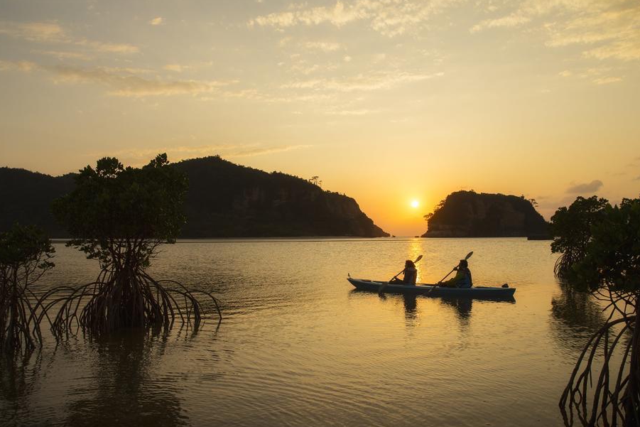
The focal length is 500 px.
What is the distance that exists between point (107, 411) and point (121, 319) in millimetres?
9919

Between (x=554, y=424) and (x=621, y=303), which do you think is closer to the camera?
(x=554, y=424)

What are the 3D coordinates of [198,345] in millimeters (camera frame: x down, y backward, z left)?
(4729, -17647, 4347)

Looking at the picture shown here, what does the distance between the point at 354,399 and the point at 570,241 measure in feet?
124

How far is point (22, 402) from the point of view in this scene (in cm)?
1158

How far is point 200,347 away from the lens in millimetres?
17320

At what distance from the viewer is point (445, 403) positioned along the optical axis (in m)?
11.6

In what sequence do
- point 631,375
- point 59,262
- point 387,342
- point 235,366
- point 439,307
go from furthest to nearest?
point 59,262, point 439,307, point 387,342, point 235,366, point 631,375

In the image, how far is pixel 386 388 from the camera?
12723mm

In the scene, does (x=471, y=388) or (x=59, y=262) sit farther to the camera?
(x=59, y=262)

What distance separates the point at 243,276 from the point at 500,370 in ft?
110

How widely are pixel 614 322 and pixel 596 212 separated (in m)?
37.8

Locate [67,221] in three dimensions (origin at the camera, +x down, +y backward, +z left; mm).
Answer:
(328, -20276, 10406)

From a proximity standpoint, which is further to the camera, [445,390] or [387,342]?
[387,342]

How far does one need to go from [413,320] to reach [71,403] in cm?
1576

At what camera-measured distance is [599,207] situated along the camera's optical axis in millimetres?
44192

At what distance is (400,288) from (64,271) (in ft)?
113

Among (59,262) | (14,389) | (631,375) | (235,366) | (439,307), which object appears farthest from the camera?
(59,262)

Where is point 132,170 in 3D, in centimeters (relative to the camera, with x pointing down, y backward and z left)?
(-185, -2115, 803)

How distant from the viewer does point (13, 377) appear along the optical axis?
44.6 feet

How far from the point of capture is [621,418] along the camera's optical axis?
997 centimetres

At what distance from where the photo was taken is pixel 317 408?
11.3 metres

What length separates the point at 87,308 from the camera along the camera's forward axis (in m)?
20.2
